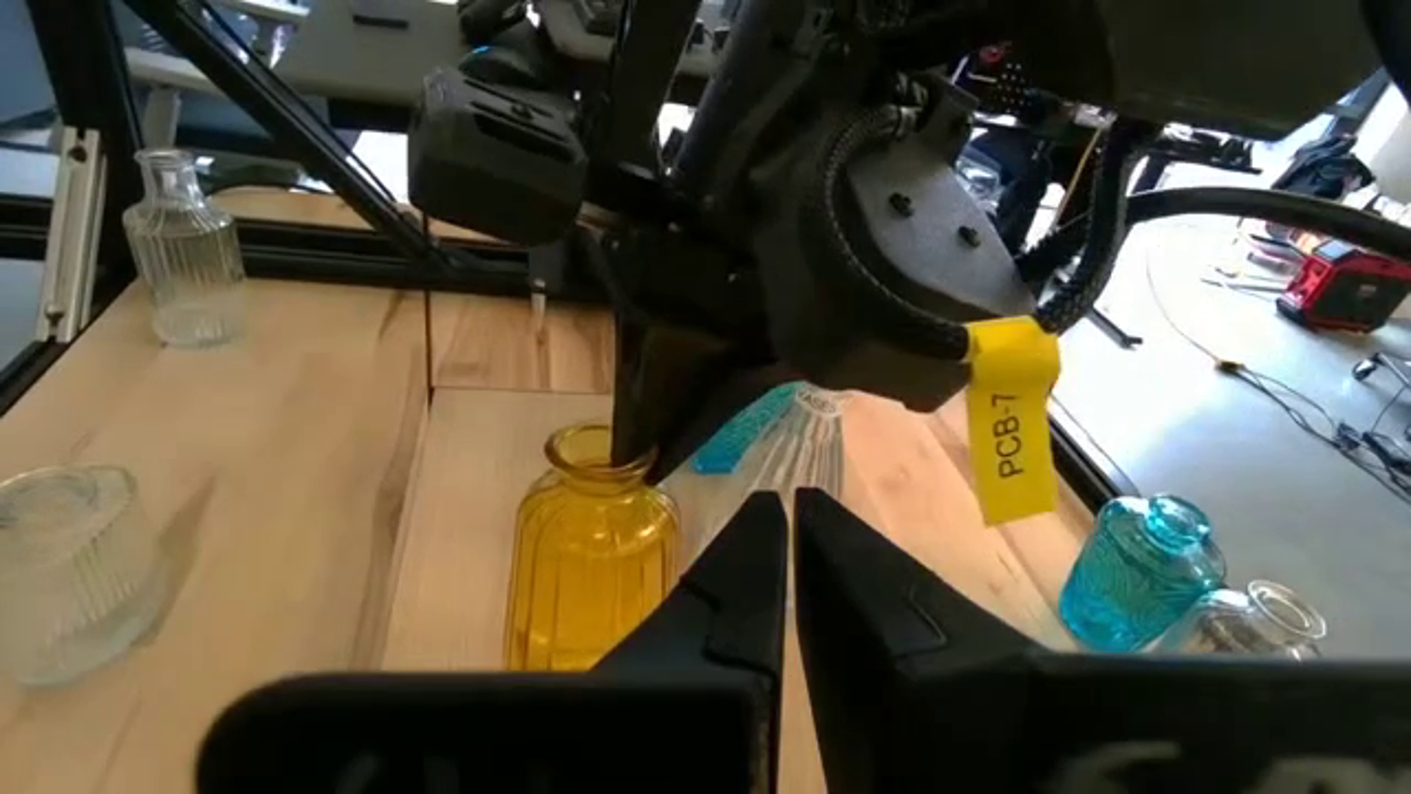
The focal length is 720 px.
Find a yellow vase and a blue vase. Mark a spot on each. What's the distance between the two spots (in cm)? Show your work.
Yellow vase: at (596, 574), depth ≈ 23.8 cm
Blue vase: at (1149, 565), depth ≈ 40.4 cm
Gap across the image ≈ 28.8 cm
Depth gap = 40.4 − 23.8 = 16.6 cm
Total distance = √(gap across the image² + depth gap²) = √(28.8² + 16.6²) = 33.2 cm
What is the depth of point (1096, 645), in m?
0.440
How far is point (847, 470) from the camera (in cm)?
53.9
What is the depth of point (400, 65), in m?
0.967
